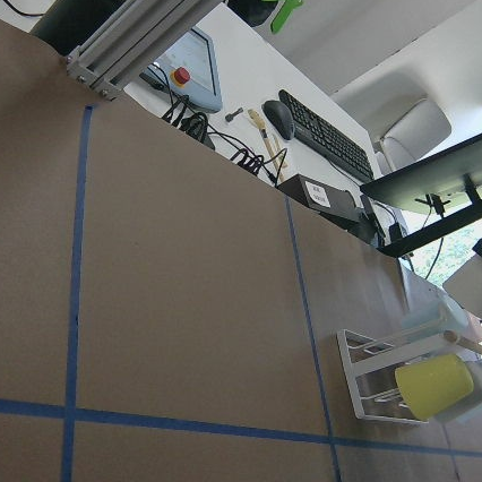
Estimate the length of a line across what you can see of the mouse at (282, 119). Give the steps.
True size ≈ 9.8 cm
Edges: (268, 101), (293, 133)
Size in the image = √((293 - 268)² + (133 - 101)²) = 41 px
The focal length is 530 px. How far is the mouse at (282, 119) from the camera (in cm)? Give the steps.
Distance from the camera = focal length × true size / size in the image = 530 × 9.8 / 41 = 126.7 cm
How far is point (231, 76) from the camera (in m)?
1.20
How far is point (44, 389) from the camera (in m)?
0.42
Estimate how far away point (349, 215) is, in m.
1.19
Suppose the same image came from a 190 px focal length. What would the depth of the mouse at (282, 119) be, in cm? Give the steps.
Distance from the camera = focal length × true size / size in the image = 190 × 9.8 / 41 = 45.4 cm
